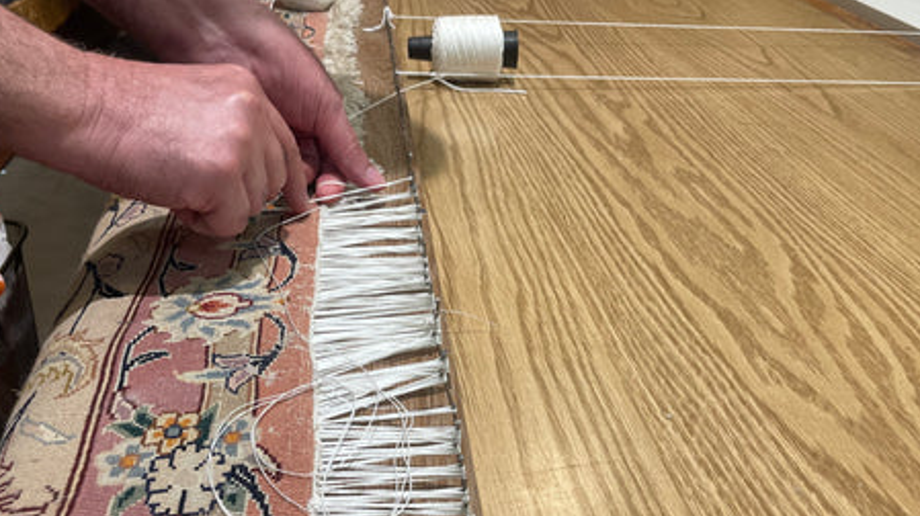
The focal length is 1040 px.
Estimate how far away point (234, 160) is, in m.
0.619
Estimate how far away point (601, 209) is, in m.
0.752
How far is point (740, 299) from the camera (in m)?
0.669
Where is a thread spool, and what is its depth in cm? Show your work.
Position in the image: (468, 48)
Edge pixels: (408, 46), (519, 50)
Size in the image = sqrt((519 - 408)**2 + (50 - 46)**2) = 111 px
True size ~ 9.6 cm
Depth = focal length * true size / size in the image = 1040 * 9.6 / 111 = 89.9 cm
